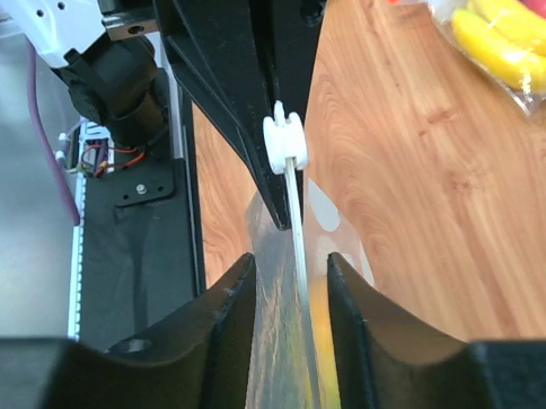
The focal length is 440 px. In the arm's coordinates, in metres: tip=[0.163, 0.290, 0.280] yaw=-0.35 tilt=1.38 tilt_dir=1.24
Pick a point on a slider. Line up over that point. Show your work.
Slider: pixel (280, 141)
Going straight down, the gripper lands at: (328, 379)
Gap right in the image: about 0.000 m
Gap up in the image: about 0.027 m
Image right, in the arm's axes = (cos(yaw), sin(yaw)) = (cos(-0.35), sin(-0.35)) = (0.939, -0.343)
Image up, in the arm's axes = (-sin(yaw), cos(yaw)) = (0.343, 0.939)
Move = gap right * image right + gap up * image up = 0.000 * (0.939, -0.343) + 0.027 * (0.343, 0.939) = (0.009, 0.025) m
New position = tip + move = (0.163, 0.290) + (0.009, 0.025) = (0.172, 0.315) m
Distance to move = sqrt(0.009^2 + 0.025^2) = 0.027 m
Lined up already (within 0.02 m)? 0.027 >= 0.02, so no
